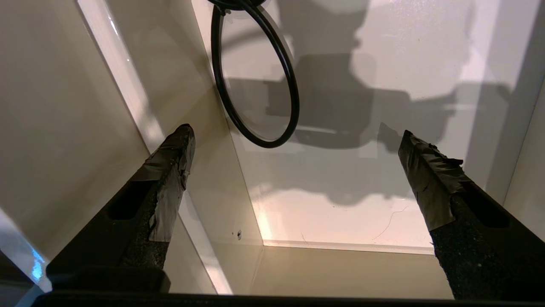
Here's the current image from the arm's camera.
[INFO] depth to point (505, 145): 0.162m
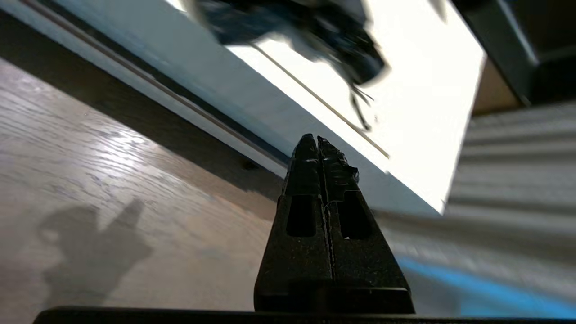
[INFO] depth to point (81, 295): 0.523m
